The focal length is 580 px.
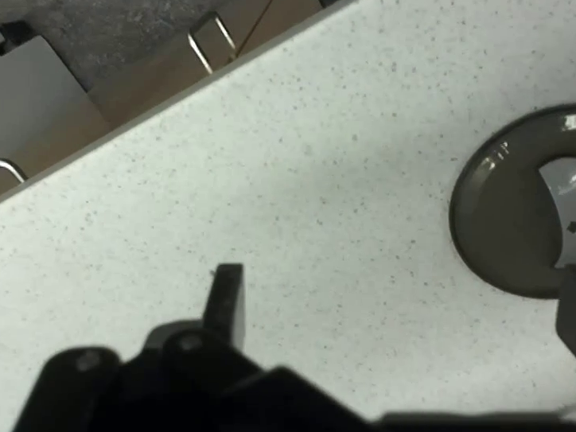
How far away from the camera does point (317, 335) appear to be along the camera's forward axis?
366mm

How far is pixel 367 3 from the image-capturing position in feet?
0.853

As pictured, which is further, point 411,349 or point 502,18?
point 411,349

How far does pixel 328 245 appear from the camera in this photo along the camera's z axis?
0.330 metres

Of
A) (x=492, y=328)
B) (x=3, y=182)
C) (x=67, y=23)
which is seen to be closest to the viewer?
(x=492, y=328)

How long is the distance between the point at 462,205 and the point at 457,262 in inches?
1.60

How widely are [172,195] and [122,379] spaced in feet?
0.720

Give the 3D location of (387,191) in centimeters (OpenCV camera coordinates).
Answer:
(5.2, -1.3, 30.8)

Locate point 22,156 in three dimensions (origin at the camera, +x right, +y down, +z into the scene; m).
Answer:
(-0.411, -0.092, 0.900)

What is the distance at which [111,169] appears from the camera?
318mm

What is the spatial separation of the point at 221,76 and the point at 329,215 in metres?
0.094

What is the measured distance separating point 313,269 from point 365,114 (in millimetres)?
99

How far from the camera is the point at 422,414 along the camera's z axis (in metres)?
0.388

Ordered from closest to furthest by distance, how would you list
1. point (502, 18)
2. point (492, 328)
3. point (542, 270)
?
point (502, 18)
point (542, 270)
point (492, 328)

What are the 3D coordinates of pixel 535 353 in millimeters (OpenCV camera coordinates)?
(150, 84, 356)

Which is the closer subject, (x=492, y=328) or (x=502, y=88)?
(x=502, y=88)

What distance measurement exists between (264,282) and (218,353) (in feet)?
0.776

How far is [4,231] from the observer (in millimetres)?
346

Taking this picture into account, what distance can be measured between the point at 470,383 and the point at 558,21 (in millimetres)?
226

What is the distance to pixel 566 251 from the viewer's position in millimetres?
300

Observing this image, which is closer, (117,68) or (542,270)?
(542,270)

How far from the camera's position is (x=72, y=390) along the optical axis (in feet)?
0.329

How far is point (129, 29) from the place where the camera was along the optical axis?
1.192 m
